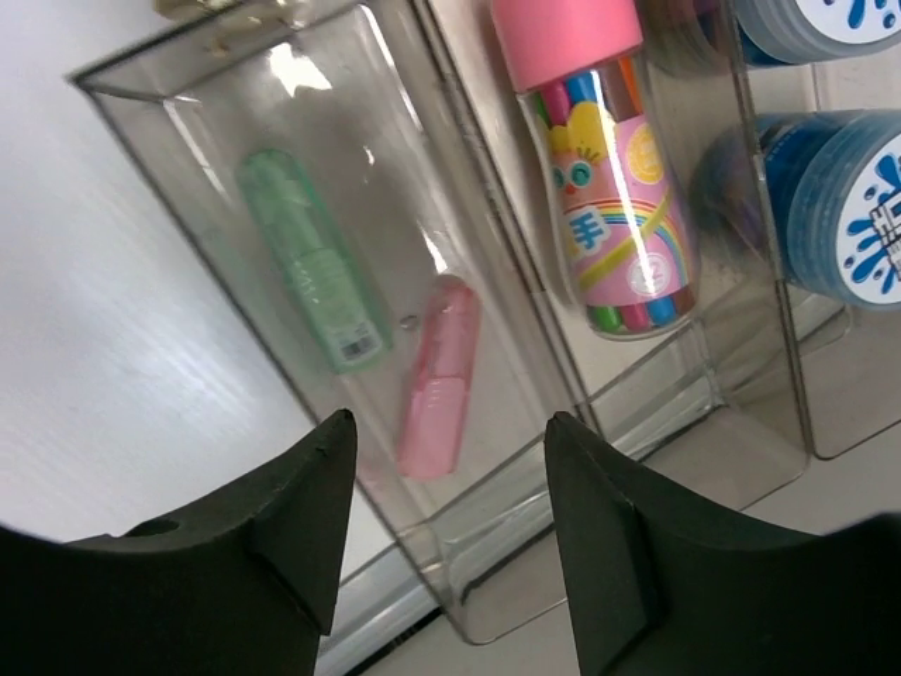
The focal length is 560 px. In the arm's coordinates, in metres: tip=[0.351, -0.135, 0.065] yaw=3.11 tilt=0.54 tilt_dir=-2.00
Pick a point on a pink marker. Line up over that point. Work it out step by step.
Pink marker: pixel (445, 359)
Going straight down, the gripper lands at: (405, 325)
Error right in the image ≈ 0.017 m
Error up in the image ≈ -0.016 m
Image right, in the arm's axes = (cos(yaw), sin(yaw)) = (cos(3.11), sin(3.11)) = (-1.000, 0.032)
Image up, in the arm's axes = (-sin(yaw), cos(yaw)) = (-0.032, -1.000)
Move = error right × image right + error up × image up = 0.017 × (-1.000, 0.032) + (-0.016) × (-0.032, -1.000) = (-0.016, 0.017) m
Goal = tip + move = (0.351, -0.135) + (-0.016, 0.017) = (0.335, -0.118) m
Length of the move = √((-0.016)² + 0.017²) = 0.023 m
Lined up before moving (within 0.02 m)? 0.023 ≥ 0.02, so no
